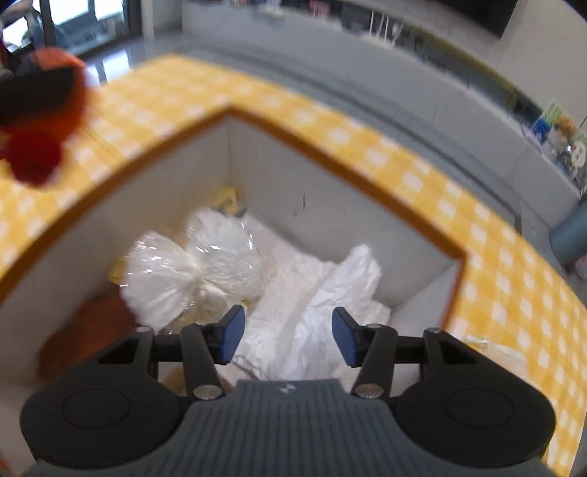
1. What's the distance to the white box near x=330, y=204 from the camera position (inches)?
8.0
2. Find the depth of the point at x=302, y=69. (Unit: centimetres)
141.1
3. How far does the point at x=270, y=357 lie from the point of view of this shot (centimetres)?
20.1
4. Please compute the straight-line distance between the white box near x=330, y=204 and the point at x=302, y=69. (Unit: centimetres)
159.4
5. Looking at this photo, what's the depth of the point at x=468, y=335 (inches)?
9.4
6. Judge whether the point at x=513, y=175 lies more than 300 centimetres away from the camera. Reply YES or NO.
NO
